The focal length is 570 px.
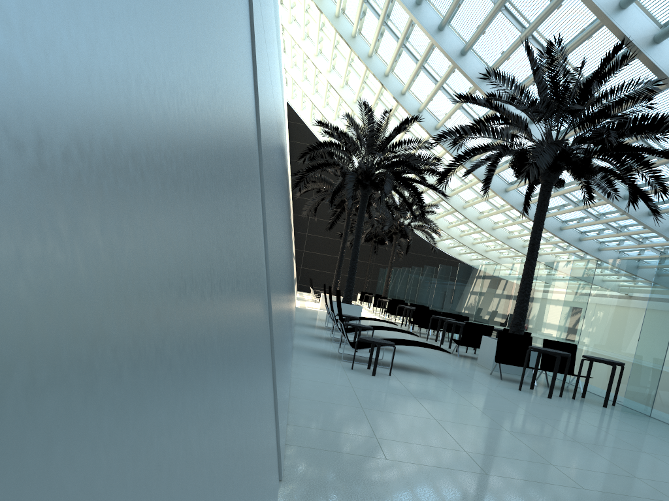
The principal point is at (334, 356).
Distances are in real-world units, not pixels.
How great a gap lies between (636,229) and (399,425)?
59.7 feet

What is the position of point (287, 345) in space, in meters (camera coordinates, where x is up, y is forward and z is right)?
(0.12, 6.44, -0.54)

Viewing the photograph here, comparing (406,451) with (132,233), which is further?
(406,451)

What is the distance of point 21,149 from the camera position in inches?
16.1

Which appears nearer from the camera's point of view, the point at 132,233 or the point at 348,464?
the point at 132,233

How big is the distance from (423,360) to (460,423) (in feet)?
18.0

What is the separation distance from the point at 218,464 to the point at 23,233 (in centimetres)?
88

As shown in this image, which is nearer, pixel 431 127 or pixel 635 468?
pixel 635 468

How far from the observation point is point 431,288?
25882 millimetres

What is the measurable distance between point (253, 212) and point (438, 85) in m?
19.5

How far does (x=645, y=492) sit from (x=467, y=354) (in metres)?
10.1

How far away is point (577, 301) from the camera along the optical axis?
11.9 metres

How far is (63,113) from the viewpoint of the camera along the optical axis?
487 mm

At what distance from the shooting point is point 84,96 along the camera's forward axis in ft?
1.77

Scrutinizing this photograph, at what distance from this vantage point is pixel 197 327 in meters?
1.06

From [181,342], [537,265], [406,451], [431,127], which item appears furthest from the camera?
[431,127]

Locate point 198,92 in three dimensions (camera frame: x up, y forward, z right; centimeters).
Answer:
(57, 123, -29)

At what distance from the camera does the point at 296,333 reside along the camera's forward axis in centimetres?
1269

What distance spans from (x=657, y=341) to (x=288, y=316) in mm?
5971

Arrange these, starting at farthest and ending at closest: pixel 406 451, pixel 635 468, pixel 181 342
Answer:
pixel 635 468 → pixel 406 451 → pixel 181 342

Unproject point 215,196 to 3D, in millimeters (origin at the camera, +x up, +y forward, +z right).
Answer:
(392, 1396, -292)

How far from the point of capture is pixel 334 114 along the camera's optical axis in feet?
109

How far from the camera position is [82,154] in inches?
20.8
